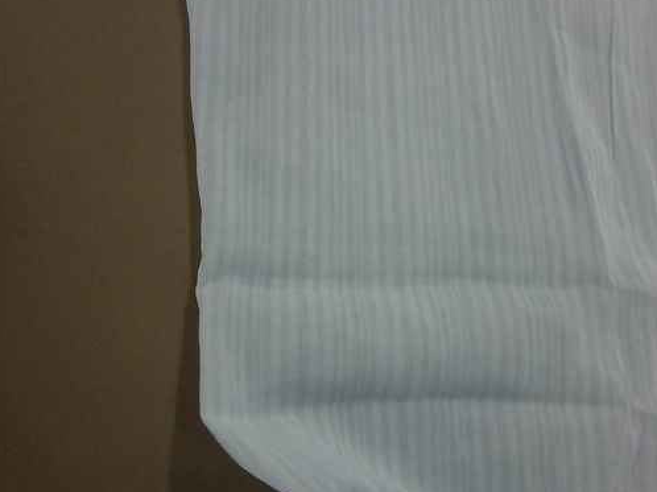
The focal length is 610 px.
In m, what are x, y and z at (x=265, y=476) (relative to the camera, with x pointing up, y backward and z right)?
(-0.066, -0.174, -0.018)

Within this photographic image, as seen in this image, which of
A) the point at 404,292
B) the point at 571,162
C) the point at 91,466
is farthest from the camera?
the point at 571,162

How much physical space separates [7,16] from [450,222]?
6.86 inches

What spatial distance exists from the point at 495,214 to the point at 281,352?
9.3cm

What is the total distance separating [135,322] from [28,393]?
0.04m

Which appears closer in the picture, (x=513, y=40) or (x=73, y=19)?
(x=73, y=19)

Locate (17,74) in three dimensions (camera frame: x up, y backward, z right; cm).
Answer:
(5.9, -21.3, -10.8)

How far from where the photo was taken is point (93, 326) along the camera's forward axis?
0.633 ft

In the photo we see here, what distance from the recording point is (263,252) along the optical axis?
0.21 meters

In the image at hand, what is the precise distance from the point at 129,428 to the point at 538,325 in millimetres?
139

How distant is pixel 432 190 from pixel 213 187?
7.8 centimetres

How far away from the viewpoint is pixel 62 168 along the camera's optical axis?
0.21 meters

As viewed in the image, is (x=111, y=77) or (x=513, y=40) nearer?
(x=111, y=77)

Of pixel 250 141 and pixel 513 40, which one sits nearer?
pixel 250 141

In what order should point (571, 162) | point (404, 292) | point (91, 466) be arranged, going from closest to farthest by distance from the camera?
point (91, 466) < point (404, 292) < point (571, 162)

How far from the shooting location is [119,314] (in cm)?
19.5

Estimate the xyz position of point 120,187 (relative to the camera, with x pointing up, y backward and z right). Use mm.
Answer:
(20, -207, -70)

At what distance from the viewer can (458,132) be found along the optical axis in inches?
9.11

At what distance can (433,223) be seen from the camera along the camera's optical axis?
219 millimetres

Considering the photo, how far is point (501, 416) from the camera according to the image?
0.20m

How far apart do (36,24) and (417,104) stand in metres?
0.14

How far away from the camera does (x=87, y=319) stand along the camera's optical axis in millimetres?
193

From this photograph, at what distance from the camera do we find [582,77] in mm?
247
